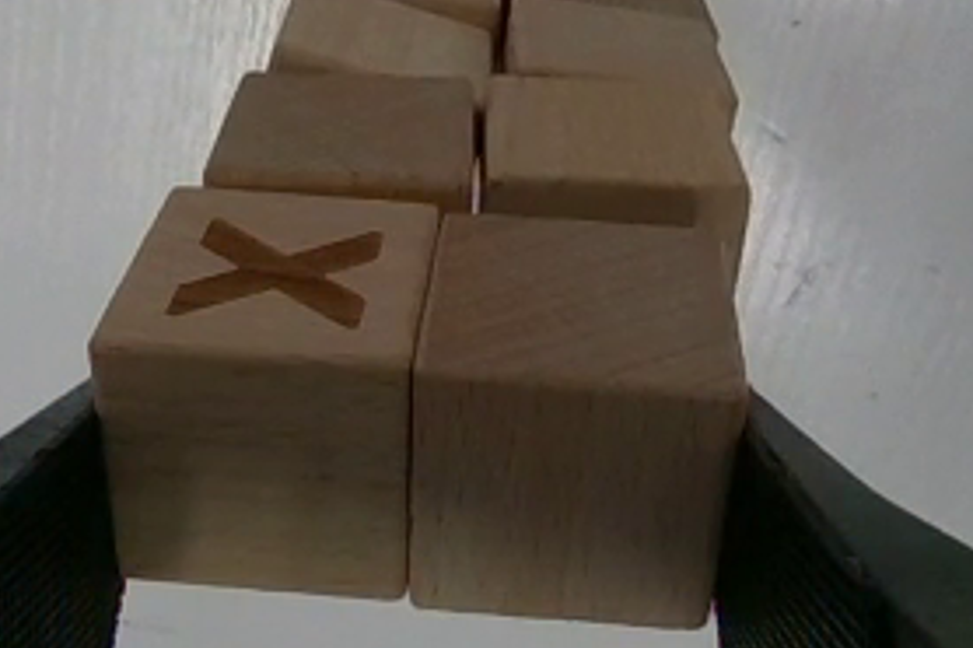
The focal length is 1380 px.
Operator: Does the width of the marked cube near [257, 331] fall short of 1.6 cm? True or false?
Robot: false
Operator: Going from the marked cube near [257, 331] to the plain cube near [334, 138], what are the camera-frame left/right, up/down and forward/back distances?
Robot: right 0.4 cm; up 2.0 cm; forward 3.1 cm
